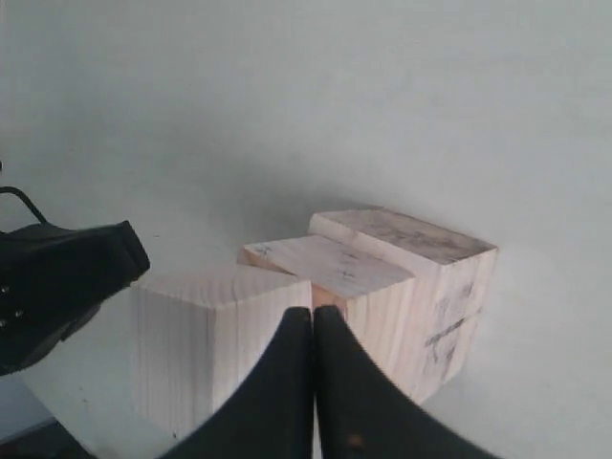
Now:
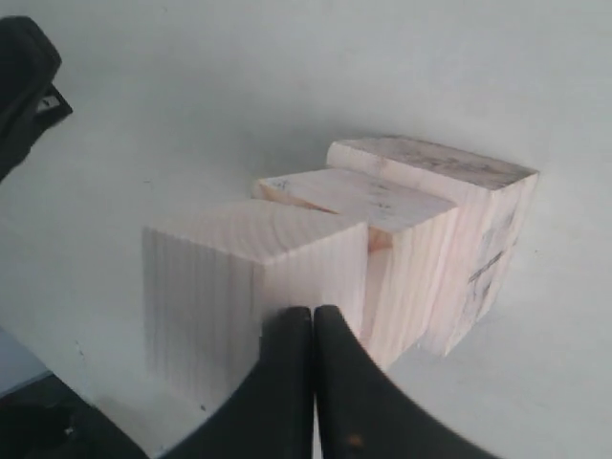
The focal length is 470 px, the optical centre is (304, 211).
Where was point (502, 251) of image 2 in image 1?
[463, 319]
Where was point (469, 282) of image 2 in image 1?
[427, 346]
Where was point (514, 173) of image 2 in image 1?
[471, 249]
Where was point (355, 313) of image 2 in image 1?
hidden
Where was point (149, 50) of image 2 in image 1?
[169, 121]
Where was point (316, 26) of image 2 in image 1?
[312, 110]
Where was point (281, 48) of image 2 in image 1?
[282, 127]
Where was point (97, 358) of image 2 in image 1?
[98, 405]
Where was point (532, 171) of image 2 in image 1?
[489, 247]
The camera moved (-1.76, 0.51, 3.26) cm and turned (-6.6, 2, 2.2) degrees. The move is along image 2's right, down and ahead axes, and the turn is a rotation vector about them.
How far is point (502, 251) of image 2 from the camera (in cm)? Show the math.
In image 1: (463, 319)
Lens distortion: small
With the camera's turn undone = (463, 319) rotated by (6.6, -2, -2.2) degrees = (445, 257)
Parallax in x = 445 - 502 = -57 px
Pixels from centre = 445 - 304 = 141 px
Depth = (focal length × move right - pixels from centre × move ahead) / parallax = (470 × (-1.76) - 141 × 3.26) / (-57) = (-827.2 - 459.66) / (-57) = -1286.86 / (-57) = 22.6 cm
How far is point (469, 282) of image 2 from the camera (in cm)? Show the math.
In image 1: (427, 346)
Lens distortion: small
With the camera's turn undone = (427, 346) rotated by (6.6, -2, -2.2) degrees = (411, 284)
Parallax in x = 411 - 469 = -58 px
Pixels from centre = 411 - 304 = 107 px
Depth = (focal length × move right - pixels from centre × move ahead) / parallax = (470 × (-1.76) - 107 × 3.26) / (-58) = (-827.2 - 348.82) / (-58) = -1176.02 / (-58) = 20.3 cm
